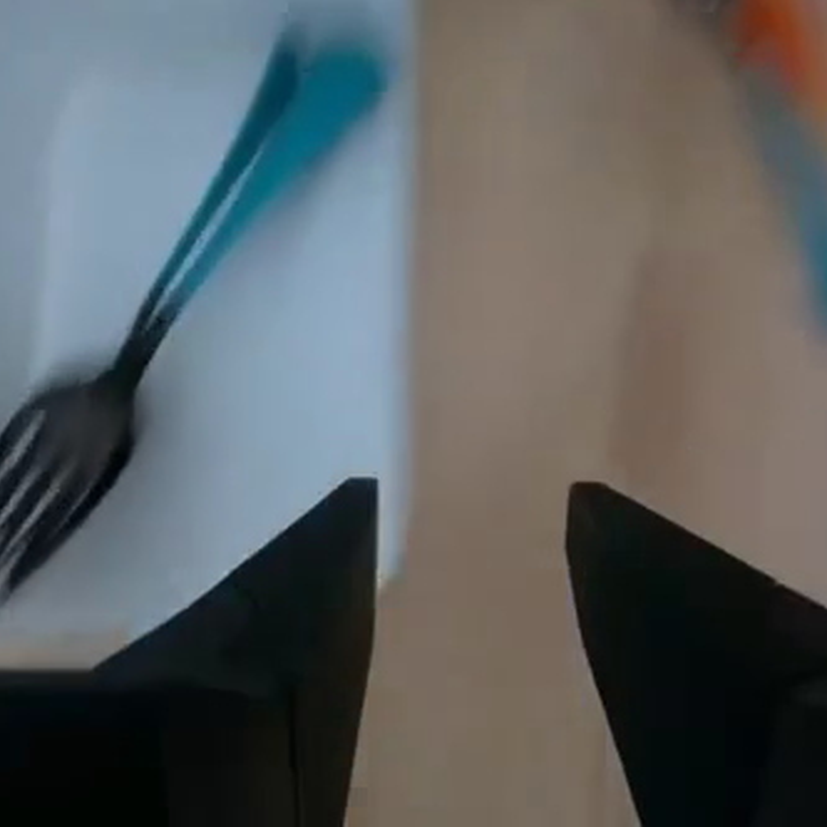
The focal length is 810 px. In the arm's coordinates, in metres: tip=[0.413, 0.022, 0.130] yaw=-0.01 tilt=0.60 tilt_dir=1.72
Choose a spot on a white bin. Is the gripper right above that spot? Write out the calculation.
White bin: pixel (361, 254)
Where the gripper would land: (499, 557)
Gap right in the image: about -0.040 m
Gap up in the image: about 0.093 m
Image right, in the arm's axes = (cos(yaw), sin(yaw)) = (cos(-0.01), sin(-0.01)) = (1.000, -0.010)
Image up, in the arm's axes = (-sin(yaw), cos(yaw)) = (0.010, 1.000)
Move = gap right * image right + gap up * image up = -0.040 * (1.000, -0.010) + 0.093 * (0.010, 1.000) = (-0.039, 0.093) m
New position = tip + move = (0.413, 0.022) + (-0.039, 0.093) = (0.374, 0.115) m
Length of the move = sqrt((-0.039)^2 + 0.093^2) = 0.101 m
Lined up (within 0.02 m)? 0.101 >= 0.02, so no
